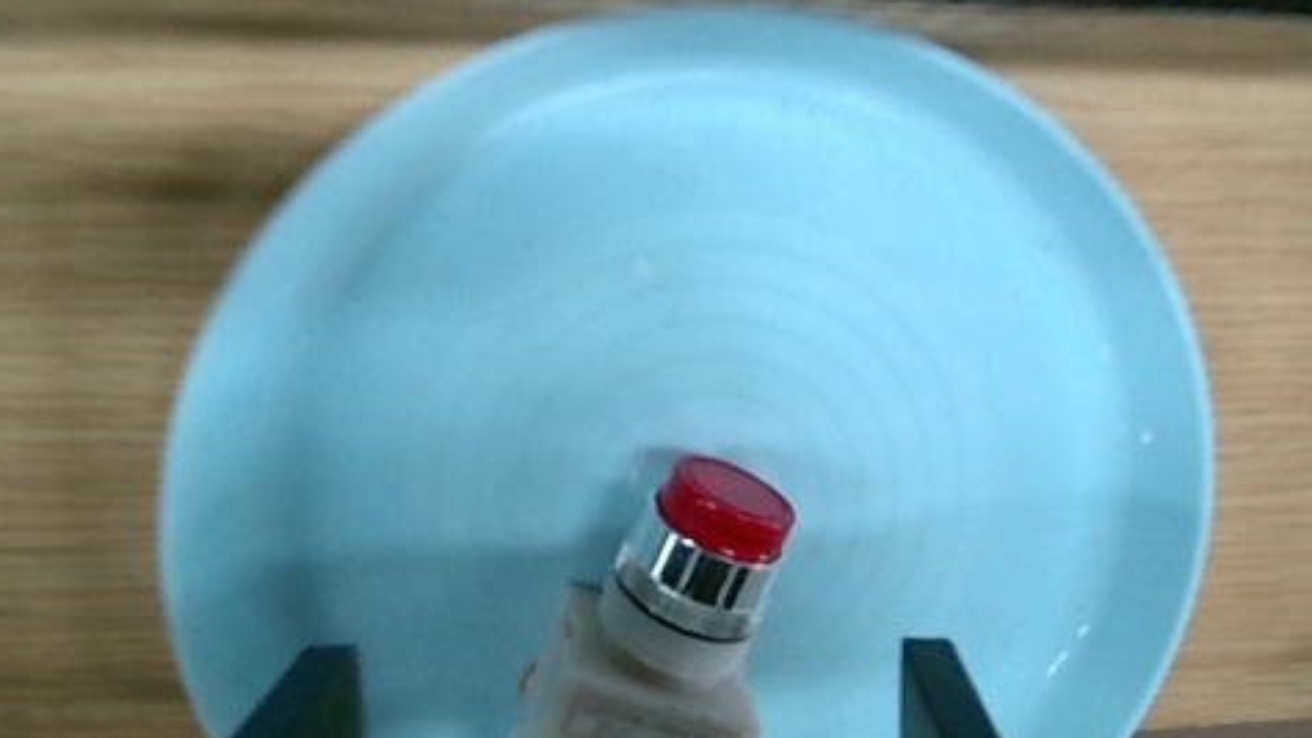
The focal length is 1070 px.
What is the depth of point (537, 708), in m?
0.18
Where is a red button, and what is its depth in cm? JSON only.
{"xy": [653, 678], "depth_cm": 18.5}
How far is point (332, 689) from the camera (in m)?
0.14
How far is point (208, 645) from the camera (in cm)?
18.0
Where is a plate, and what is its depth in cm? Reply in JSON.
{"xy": [694, 263], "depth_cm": 20.0}
